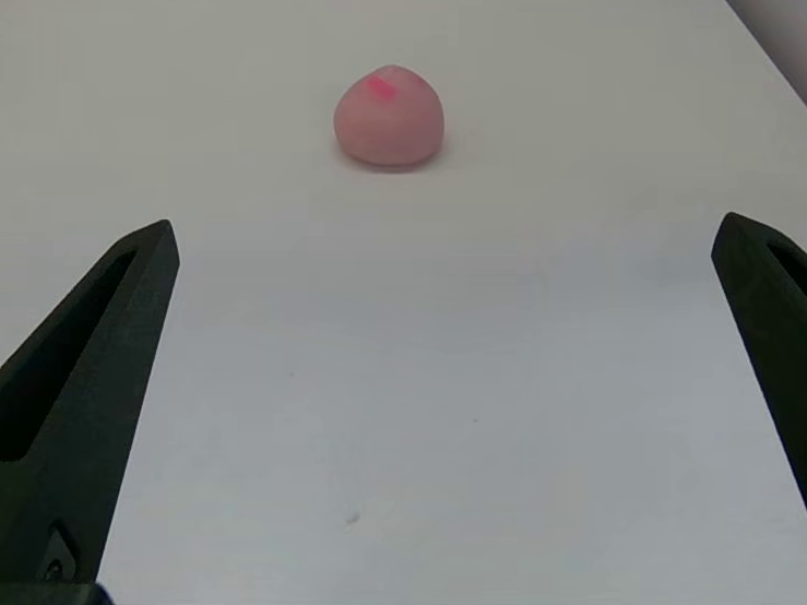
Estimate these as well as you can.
> Let me know whether the peach exceeds 100 mm in width. (Y/N)
N
